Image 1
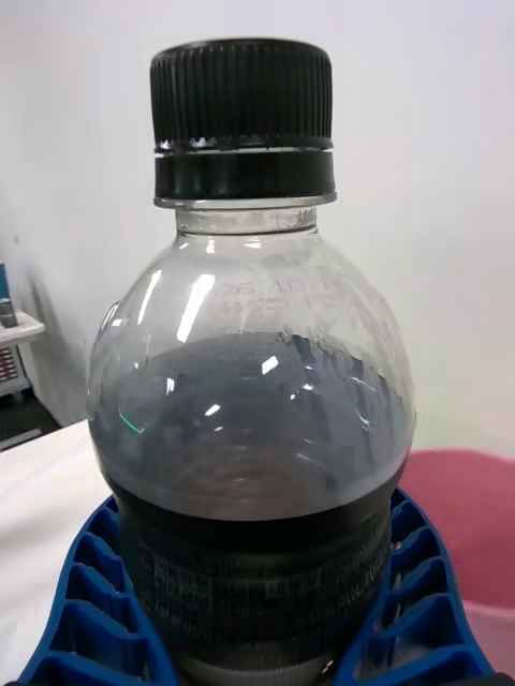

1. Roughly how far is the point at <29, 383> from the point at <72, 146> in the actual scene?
around 260.1 cm
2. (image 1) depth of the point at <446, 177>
around 43.7 cm
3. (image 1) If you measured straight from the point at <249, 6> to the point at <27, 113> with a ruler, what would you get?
around 121.4 cm
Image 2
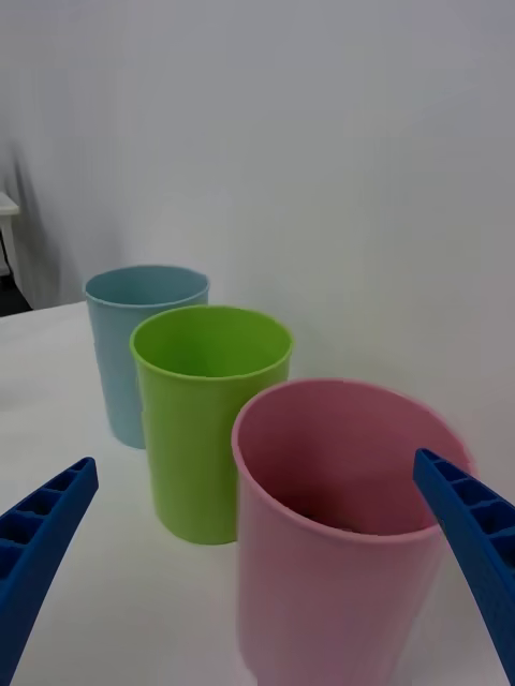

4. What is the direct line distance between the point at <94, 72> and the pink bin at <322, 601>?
around 116.8 cm
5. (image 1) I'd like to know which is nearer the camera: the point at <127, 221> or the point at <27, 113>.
the point at <127, 221>
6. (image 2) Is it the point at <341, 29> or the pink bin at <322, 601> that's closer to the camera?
the pink bin at <322, 601>
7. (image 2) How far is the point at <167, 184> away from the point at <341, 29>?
around 47.7 cm
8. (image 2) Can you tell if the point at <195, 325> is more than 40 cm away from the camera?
yes
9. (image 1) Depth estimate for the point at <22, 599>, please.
around 53.5 cm
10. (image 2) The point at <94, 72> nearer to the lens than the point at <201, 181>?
no
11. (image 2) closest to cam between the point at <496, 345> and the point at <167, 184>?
the point at <496, 345>
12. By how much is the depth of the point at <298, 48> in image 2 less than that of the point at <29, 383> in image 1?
282.1 cm
